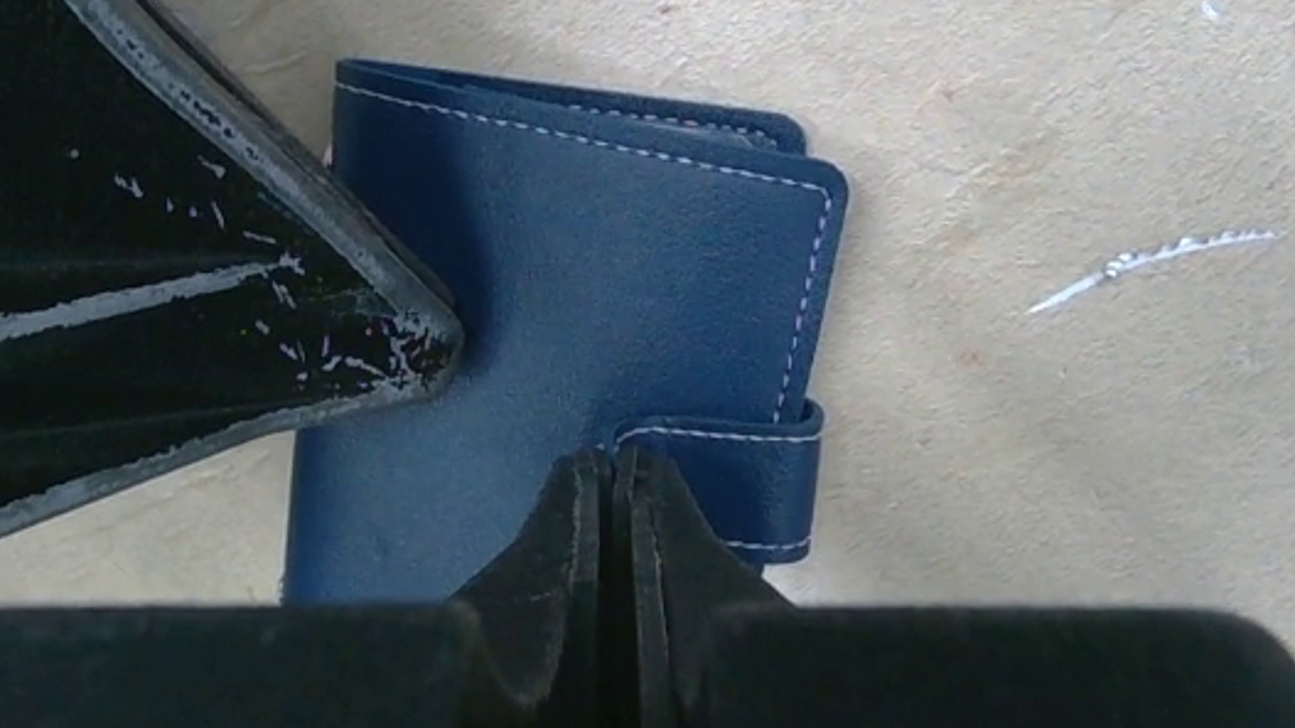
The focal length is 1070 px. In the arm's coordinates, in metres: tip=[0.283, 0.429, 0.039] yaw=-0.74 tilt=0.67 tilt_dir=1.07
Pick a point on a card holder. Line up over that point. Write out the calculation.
Card holder: pixel (605, 254)
Where the gripper would land: (648, 446)
Gap right in the picture ≈ -0.003 m
Gap up in the picture ≈ 0.033 m
Picture right, in the arm's axes = (cos(yaw), sin(yaw)) = (cos(-0.74), sin(-0.74)) = (0.738, -0.674)
Picture up, in the arm's axes = (-sin(yaw), cos(yaw)) = (0.674, 0.738)
Move = gap right × picture right + gap up × picture up = -0.003 × (0.738, -0.674) + 0.033 × (0.674, 0.738) = (0.020, 0.026) m
Goal = tip + move = (0.283, 0.429) + (0.020, 0.026) = (0.303, 0.455) m
Distance to move = √(0.020² + 0.026²) = 0.033 m
Lined up to begin with (within 0.02 m)? 0.033 ≥ 0.02, so no
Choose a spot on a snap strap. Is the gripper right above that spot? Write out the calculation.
Snap strap: pixel (753, 475)
Where the gripper would land: (648, 446)
Gap right in the picture ≈ 0.018 m
Gap up in the picture ≈ 0.001 m
Picture right, in the arm's axes = (cos(yaw), sin(yaw)) = (cos(-0.74), sin(-0.74)) = (0.738, -0.674)
Picture up, in the arm's axes = (-sin(yaw), cos(yaw)) = (0.674, 0.738)
Move = gap right × picture right + gap up × picture up = 0.018 × (0.738, -0.674) + 0.001 × (0.674, 0.738) = (0.014, -0.011) m
Goal = tip + move = (0.283, 0.429) + (0.014, -0.011) = (0.297, 0.418) m
Distance to move = √(0.014² + (-0.011)²) = 0.018 m
Lined up (within 0.02 m)? 0.018 < 0.02, so yes
